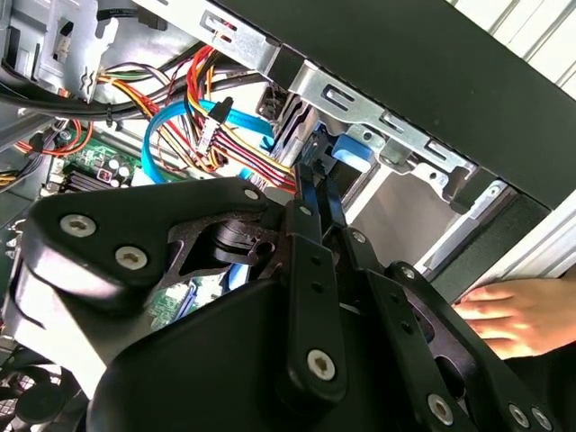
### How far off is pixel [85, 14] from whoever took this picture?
0.208 meters

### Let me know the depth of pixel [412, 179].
0.247 meters

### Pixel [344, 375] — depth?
0.065 meters

